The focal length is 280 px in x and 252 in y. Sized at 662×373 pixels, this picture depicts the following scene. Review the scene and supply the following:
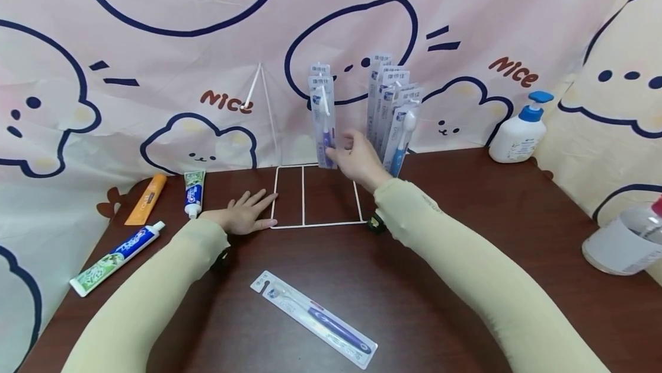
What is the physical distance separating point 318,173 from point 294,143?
0.339 feet

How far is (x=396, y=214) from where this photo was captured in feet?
1.295

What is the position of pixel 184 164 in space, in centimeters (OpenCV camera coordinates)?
(-35.6, -6.1, 67.6)

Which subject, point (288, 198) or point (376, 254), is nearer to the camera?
point (376, 254)

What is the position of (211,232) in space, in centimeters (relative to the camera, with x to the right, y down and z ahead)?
(-19.0, 8.1, 44.6)

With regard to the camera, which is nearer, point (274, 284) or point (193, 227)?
point (193, 227)

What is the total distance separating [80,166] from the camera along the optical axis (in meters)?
0.555

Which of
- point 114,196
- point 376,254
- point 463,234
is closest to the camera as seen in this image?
point 463,234

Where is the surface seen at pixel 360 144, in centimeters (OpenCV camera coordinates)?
(4.8, -7.7, 46.8)

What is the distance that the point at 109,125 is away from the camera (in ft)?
1.779

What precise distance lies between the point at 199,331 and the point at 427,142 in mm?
670

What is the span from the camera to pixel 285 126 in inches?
26.04

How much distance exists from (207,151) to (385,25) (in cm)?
48.3

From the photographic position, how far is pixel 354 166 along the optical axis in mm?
445

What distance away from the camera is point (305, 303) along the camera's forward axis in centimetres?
46.4

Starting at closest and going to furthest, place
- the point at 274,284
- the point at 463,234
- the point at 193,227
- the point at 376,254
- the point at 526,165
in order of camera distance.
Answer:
the point at 463,234 < the point at 193,227 < the point at 274,284 < the point at 376,254 < the point at 526,165

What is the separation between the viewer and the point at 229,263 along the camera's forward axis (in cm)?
53.3

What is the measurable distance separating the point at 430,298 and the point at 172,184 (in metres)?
0.634

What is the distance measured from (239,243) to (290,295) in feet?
0.541

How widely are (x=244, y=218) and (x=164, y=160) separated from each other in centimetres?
28.5

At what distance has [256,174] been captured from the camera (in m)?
0.718

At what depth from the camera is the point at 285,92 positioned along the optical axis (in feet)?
1.916

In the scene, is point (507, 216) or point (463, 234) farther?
point (507, 216)
